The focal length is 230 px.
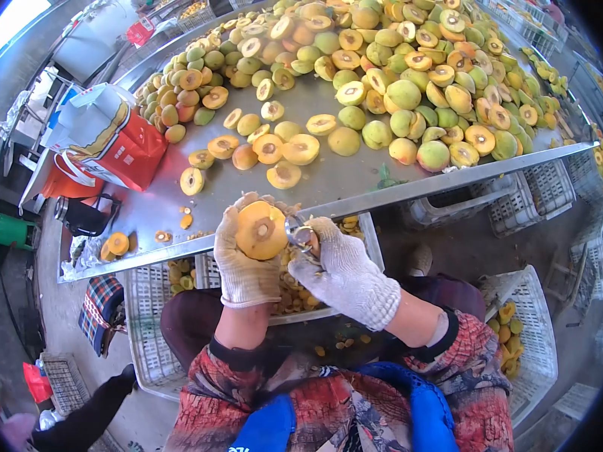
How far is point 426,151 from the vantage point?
36.3cm

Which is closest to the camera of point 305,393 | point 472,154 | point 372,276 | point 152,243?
point 372,276

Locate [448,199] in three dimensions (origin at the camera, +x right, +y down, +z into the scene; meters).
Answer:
(0.564, -0.099, 0.753)

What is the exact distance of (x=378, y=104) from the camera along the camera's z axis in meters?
0.422

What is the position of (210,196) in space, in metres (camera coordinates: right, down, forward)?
(-0.198, -0.065, 0.472)

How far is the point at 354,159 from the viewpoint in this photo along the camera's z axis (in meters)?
0.429

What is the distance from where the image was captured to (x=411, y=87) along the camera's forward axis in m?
0.347

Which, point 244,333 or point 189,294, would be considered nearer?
point 244,333

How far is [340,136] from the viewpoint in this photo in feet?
1.347

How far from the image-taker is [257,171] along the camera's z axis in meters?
0.475

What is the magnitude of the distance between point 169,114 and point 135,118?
5.07 inches

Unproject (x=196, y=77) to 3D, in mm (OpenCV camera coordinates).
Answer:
(-270, -394, 468)

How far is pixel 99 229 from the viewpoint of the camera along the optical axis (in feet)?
1.644

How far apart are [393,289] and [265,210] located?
0.563ft

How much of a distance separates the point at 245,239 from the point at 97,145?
42.3 cm

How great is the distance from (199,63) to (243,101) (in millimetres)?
189

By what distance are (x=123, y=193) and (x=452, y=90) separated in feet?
2.933

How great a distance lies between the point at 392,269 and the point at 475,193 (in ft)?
1.466

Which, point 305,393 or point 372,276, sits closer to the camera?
point 372,276

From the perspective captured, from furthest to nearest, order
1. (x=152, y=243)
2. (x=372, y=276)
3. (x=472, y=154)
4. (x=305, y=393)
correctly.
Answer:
(x=152, y=243) > (x=472, y=154) > (x=305, y=393) > (x=372, y=276)

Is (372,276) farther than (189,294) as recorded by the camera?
No

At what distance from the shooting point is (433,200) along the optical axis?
0.760 m

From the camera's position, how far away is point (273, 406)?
8.87 inches
